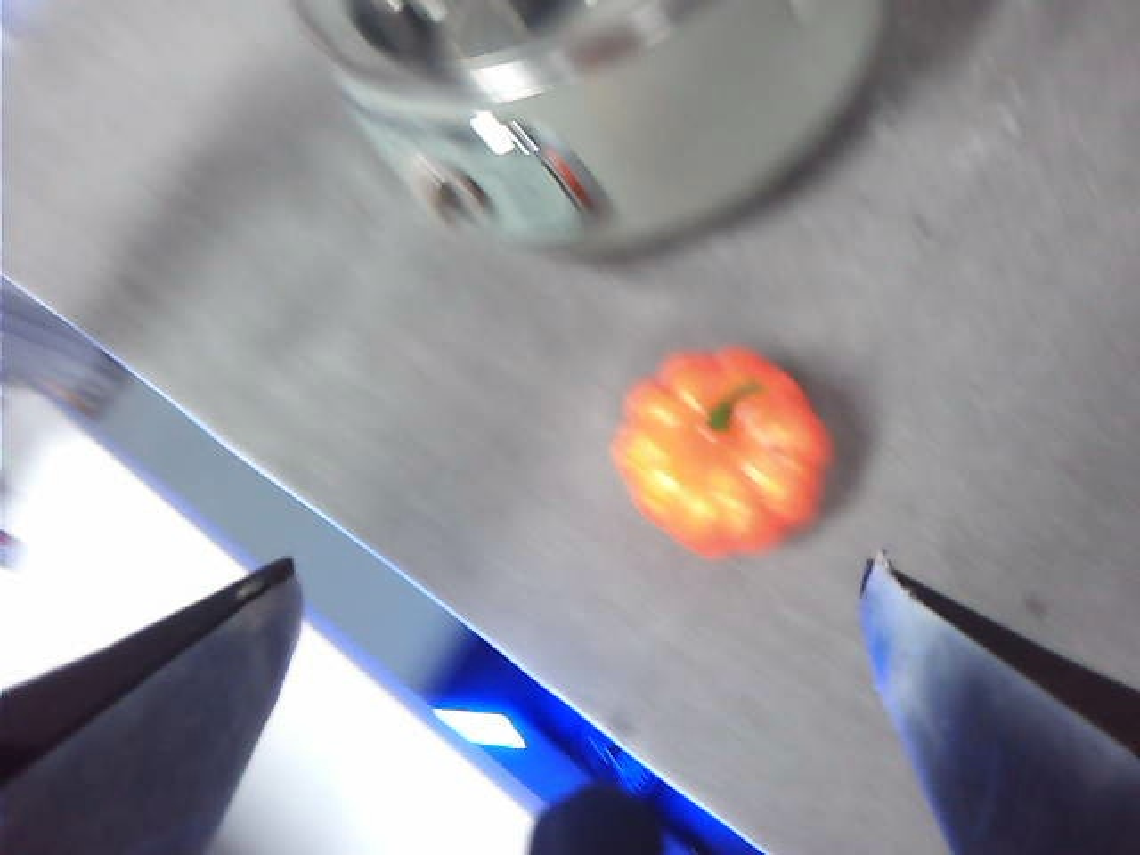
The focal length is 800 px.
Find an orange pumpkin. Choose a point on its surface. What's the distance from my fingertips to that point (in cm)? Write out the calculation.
Where the fingertips would meet: at (583, 579), depth: about 13.4 cm
Orange pumpkin: at (722, 446), depth: about 29.6 cm
Ahead = object depth - fingertip depth = 29.6 - 13.4 = 16.2 cm
Right of the fingertips: about 5.1 cm
Down from the fingertips: about -1.8 cm
Straight-line distance = sqrt(ahead^2 + right^2 + down^2) = sqrt(16.2^2 + 5.1^2 + (-1.8)^2) = 17.1 cm
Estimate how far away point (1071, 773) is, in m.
0.085
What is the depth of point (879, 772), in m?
0.294
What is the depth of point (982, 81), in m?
0.359
